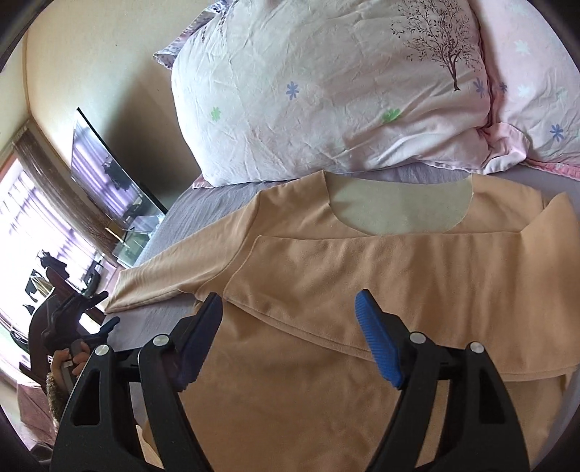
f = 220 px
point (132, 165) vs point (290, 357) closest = Point (290, 357).
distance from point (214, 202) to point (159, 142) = 56.8 cm.
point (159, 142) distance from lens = 69.3 cm.
